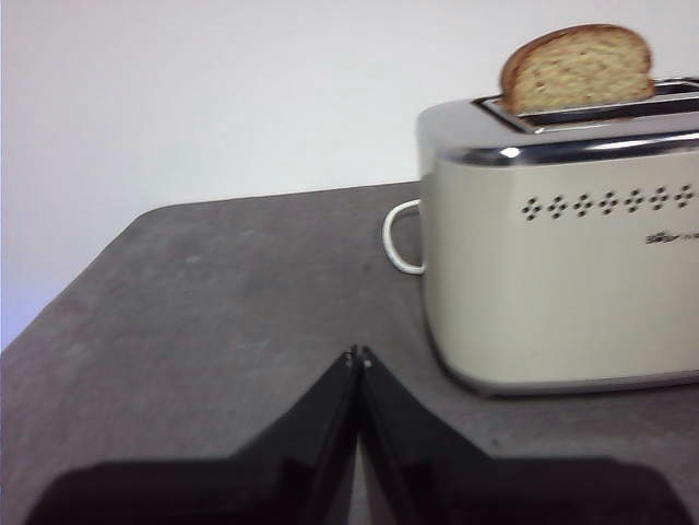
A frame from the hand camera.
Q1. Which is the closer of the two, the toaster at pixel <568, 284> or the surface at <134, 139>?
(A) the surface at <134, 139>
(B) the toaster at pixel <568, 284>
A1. B

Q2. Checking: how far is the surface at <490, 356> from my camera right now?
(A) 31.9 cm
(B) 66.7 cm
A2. A

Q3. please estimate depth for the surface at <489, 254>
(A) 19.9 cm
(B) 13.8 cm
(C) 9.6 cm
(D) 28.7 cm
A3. D

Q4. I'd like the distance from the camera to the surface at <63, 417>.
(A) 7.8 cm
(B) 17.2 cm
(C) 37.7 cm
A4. C

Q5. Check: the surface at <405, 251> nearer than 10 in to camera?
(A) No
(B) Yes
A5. A

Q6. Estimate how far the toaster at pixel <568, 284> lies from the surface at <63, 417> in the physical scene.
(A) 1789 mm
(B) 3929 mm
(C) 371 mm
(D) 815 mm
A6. C

